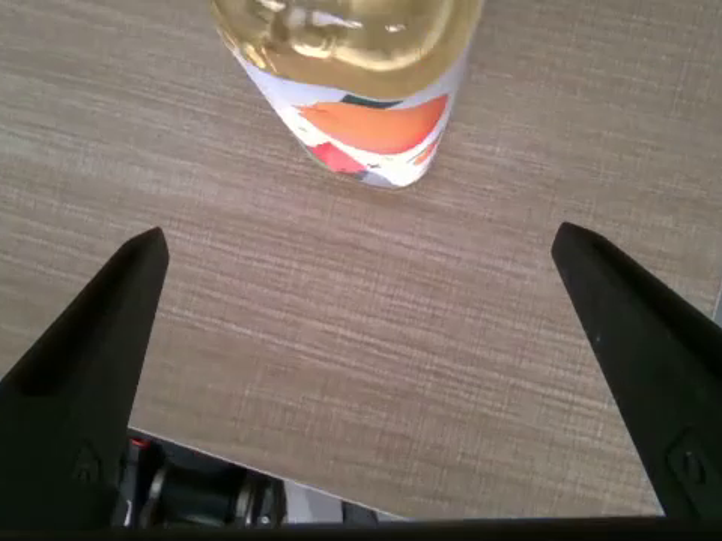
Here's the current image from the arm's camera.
The estimated depth of point column 80, row 44 from the camera is 24.3 cm.
Measured from the camera, point column 181, row 185 is 23.5 cm away.
The range from the camera to point column 420, row 341 is 22.7 cm.
Point column 298, row 202 is at a depth of 23.0 cm.
Point column 288, row 307 has a depth from the camera of 23.0 cm.
